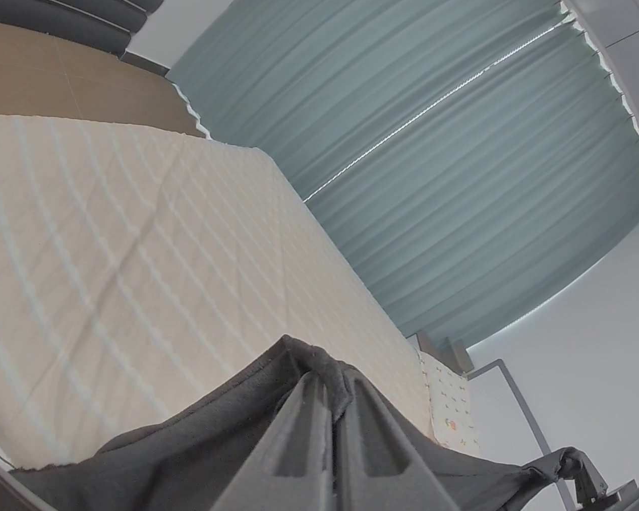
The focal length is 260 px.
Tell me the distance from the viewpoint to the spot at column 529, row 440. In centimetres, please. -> 92.7 cm
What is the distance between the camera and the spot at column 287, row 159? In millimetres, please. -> 1776 mm
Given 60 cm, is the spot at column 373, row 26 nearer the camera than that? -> No
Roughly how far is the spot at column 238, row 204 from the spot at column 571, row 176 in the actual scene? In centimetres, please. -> 214.1 cm
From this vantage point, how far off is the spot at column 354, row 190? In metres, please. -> 1.731 m
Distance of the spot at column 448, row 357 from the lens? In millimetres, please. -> 1816 mm
